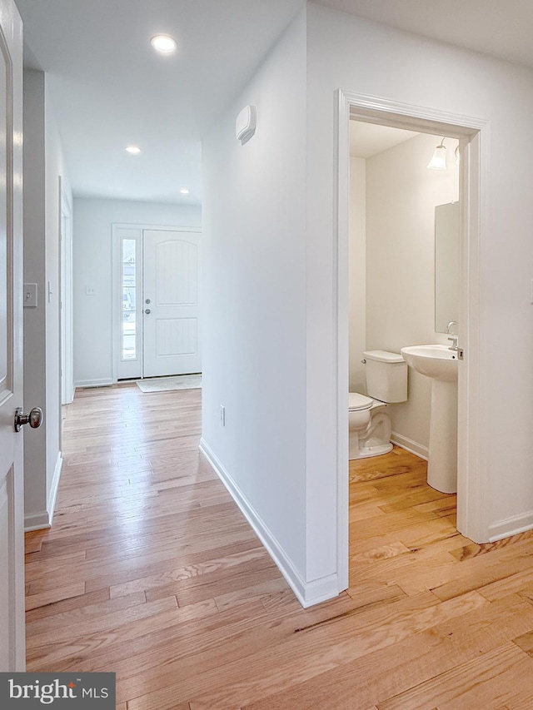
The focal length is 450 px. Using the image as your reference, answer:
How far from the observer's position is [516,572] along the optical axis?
6.46 feet

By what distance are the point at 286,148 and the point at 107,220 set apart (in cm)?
462

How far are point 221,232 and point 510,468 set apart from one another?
6.92 ft

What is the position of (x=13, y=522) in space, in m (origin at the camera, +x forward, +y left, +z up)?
(1.12, 0.63, -0.42)

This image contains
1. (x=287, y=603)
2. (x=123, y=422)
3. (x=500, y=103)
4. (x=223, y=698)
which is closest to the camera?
(x=223, y=698)

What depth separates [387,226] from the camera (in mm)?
3586

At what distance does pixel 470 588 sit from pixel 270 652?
2.93ft

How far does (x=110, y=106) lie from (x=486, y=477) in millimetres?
2966

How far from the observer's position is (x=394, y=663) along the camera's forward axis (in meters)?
1.48

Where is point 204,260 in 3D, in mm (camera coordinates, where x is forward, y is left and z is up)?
(3328, 460, 704)

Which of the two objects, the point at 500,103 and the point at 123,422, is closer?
the point at 500,103

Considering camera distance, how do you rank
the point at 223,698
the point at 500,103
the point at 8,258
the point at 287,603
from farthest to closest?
the point at 500,103
the point at 287,603
the point at 223,698
the point at 8,258

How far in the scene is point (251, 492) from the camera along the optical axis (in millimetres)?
2410

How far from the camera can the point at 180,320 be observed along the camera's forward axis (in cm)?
643

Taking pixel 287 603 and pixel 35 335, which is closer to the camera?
pixel 287 603

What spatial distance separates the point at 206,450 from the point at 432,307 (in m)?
1.96

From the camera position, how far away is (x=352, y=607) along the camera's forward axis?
1751mm

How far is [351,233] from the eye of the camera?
374cm

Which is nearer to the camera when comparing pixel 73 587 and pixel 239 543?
pixel 73 587

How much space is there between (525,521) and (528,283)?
1.23 m

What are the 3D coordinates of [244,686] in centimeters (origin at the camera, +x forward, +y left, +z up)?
(141, 7, -104)

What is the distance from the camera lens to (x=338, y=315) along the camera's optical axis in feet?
5.75

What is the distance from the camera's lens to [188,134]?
318 centimetres
